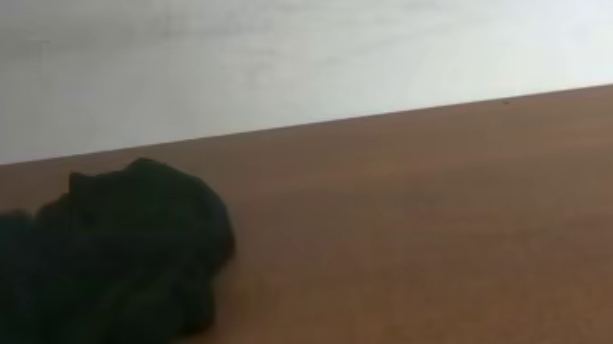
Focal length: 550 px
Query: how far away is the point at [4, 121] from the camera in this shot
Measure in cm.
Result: Around 64.2 cm
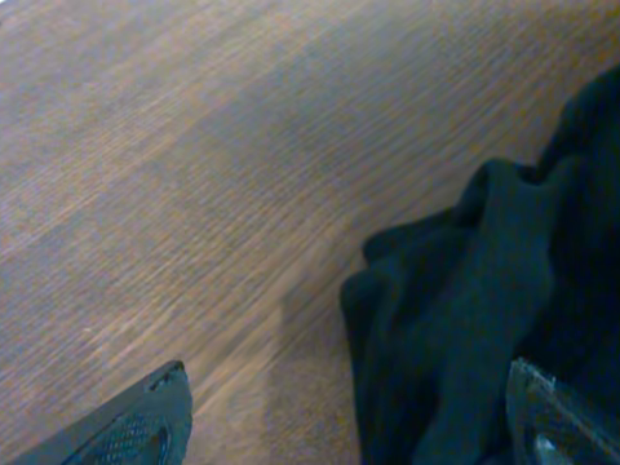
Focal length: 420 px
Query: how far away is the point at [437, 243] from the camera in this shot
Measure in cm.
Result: Around 14.6 cm
